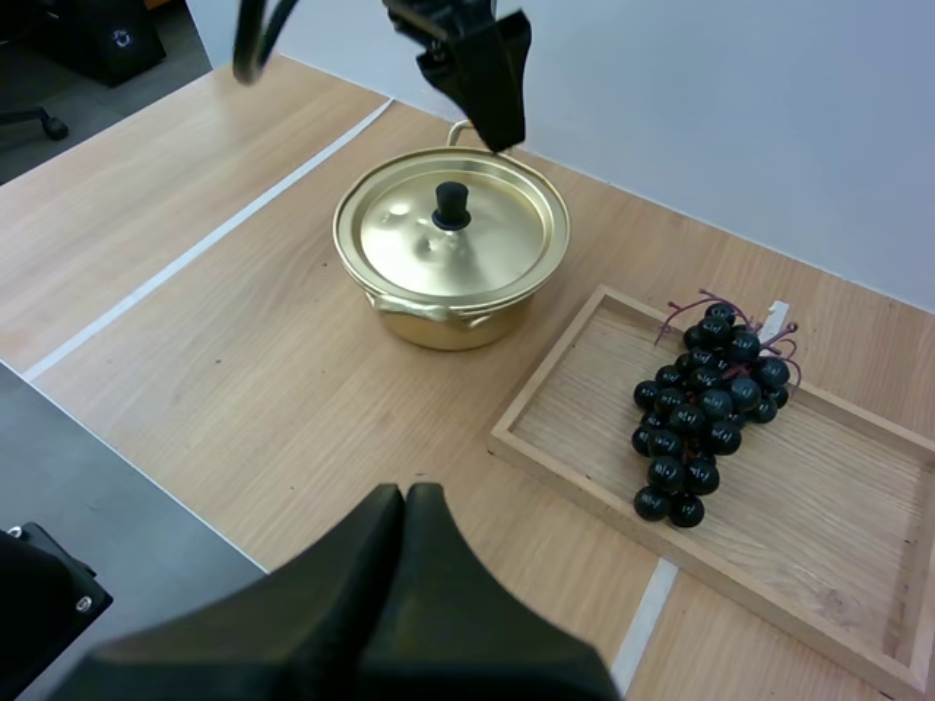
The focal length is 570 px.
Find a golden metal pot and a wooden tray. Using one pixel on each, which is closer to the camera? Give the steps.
Golden metal pot: pixel (449, 270), depth: about 38.1 cm
Wooden tray: pixel (815, 532), depth: about 34.6 cm
Comparison: 34.6 < 38.1
Answer: wooden tray
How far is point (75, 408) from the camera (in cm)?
39.8
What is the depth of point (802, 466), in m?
0.371
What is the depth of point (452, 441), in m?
0.388
